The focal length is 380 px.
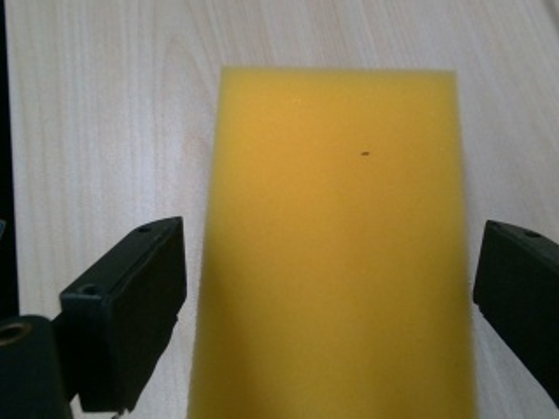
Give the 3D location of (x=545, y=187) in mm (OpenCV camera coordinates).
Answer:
(96, -8, 133)

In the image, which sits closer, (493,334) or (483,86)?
(493,334)

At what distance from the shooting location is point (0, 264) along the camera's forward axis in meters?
0.24

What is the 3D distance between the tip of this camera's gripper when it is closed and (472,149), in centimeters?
7.1

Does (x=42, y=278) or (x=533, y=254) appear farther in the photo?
(x=42, y=278)

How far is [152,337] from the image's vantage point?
3.07 inches

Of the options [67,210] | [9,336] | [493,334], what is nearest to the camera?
[9,336]

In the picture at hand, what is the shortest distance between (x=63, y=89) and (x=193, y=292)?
0.10 meters

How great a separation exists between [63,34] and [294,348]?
16.0 cm

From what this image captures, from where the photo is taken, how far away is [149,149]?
0.15 metres

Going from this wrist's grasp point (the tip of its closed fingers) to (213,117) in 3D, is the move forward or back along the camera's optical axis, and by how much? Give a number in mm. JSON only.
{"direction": "forward", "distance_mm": 37}

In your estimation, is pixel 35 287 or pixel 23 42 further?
pixel 23 42

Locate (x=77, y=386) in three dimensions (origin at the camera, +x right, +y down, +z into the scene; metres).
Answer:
(-0.034, 0.030, 0.065)

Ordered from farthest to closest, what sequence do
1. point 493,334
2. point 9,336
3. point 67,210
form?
point 67,210 → point 493,334 → point 9,336

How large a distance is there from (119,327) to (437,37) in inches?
6.07

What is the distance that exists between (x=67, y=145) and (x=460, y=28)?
16.4cm

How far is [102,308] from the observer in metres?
0.06

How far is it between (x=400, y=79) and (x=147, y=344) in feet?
0.32

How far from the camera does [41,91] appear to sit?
157 mm

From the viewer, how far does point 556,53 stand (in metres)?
0.14

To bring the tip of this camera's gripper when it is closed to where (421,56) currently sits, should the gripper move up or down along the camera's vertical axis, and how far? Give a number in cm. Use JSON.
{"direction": "up", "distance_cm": 6.8}

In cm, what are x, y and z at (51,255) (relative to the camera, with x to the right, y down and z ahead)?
(-8.3, 1.7, 14.0)

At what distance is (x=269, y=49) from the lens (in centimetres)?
15.5

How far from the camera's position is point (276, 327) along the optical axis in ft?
0.32

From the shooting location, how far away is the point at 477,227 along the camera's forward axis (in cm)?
13.1

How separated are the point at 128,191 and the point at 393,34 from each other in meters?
0.12

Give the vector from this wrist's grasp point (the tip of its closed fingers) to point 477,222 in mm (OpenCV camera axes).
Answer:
(58, -2, 20)
